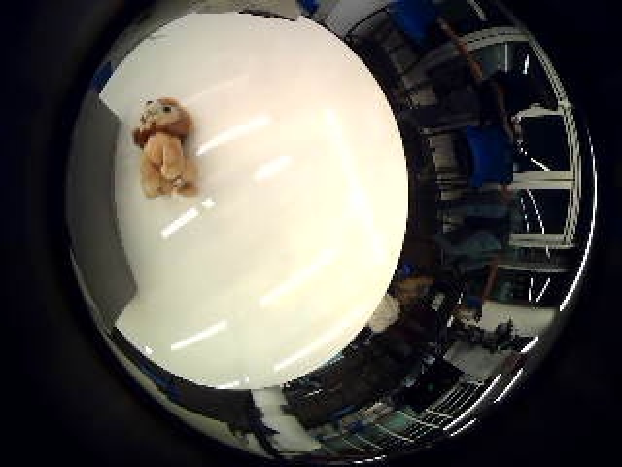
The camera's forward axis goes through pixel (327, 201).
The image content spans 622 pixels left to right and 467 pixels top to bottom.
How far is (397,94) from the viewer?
62.54 inches

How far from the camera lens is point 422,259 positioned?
1.731 metres

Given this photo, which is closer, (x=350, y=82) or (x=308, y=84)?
(x=308, y=84)

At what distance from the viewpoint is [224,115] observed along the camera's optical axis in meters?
0.173

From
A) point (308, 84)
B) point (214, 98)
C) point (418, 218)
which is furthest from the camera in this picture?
point (418, 218)

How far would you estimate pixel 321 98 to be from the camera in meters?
0.248

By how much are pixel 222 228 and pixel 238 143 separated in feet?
0.424

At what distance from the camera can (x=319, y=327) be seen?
0.247m

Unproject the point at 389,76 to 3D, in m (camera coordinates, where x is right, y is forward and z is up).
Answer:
(0.872, 1.558, 1.740)

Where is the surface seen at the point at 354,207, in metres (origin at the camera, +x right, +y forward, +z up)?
(0.052, 0.282, -0.016)

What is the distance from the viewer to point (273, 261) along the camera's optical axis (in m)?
0.212

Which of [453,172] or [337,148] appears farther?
[453,172]

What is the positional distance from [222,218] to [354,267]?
0.856 ft

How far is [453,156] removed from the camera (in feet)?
5.554

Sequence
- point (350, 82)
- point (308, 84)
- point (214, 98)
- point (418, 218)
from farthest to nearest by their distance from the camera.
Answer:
point (418, 218)
point (350, 82)
point (308, 84)
point (214, 98)

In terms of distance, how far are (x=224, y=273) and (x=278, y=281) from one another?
90mm

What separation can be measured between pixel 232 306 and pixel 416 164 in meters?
2.095

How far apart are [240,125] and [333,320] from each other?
1.371 ft

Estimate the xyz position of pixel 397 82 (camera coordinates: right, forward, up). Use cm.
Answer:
(102.6, 163.9, 173.0)

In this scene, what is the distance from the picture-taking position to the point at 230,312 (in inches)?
6.77

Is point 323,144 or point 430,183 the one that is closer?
point 323,144

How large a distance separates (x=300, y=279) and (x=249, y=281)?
0.086 m

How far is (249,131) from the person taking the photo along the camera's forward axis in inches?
7.66
